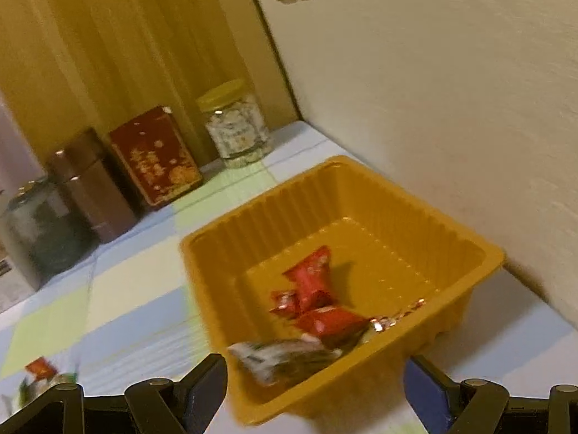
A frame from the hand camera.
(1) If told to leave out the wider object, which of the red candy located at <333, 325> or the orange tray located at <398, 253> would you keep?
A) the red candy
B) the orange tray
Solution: A
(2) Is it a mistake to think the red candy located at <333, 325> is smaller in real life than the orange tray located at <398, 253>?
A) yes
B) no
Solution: B
